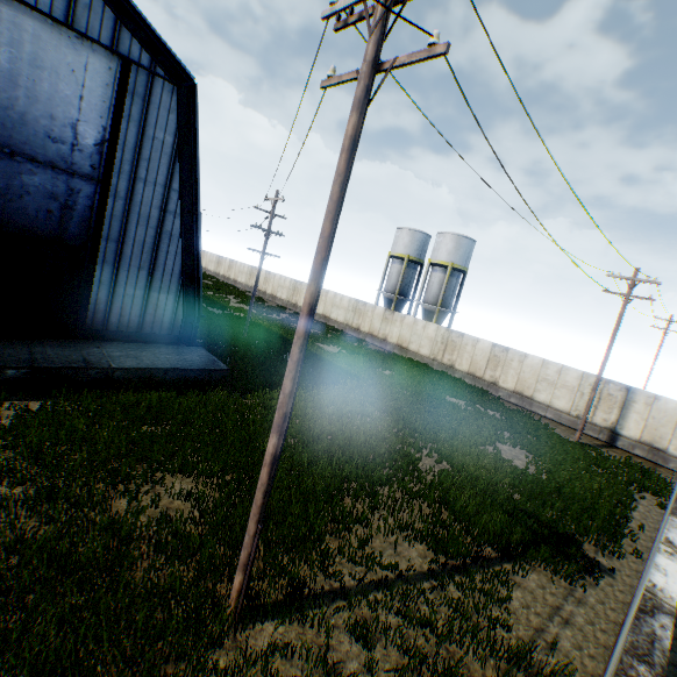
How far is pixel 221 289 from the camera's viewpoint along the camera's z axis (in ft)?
153

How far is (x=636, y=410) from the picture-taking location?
21.0 m

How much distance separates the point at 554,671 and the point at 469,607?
1709 mm

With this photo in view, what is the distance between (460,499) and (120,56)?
18877 mm

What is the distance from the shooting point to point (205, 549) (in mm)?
7165

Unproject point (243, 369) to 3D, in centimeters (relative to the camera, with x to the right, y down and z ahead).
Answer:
(-442, 142, 1775)

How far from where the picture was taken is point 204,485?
30.3 ft

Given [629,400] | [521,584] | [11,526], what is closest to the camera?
[11,526]

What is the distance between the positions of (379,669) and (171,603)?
11.0 ft

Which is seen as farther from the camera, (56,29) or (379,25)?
(56,29)

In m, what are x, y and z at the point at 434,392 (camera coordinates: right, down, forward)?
(5.84, 3.24, 22.43)

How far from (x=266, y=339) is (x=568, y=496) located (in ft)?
61.8

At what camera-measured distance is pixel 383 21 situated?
466 centimetres

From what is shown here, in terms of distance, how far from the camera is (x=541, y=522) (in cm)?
1077

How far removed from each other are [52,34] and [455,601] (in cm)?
1958

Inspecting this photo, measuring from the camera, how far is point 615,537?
11.1 m

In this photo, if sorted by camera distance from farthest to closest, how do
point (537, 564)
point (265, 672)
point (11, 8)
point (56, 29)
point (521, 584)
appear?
point (56, 29), point (11, 8), point (537, 564), point (521, 584), point (265, 672)

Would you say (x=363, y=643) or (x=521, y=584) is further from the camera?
(x=521, y=584)

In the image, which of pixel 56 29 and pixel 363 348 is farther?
pixel 363 348

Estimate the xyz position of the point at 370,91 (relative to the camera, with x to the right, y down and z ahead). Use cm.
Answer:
(43, -330, 483)

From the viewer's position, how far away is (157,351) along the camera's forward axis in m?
15.9

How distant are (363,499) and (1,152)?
15580mm

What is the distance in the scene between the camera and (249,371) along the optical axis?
17522 millimetres
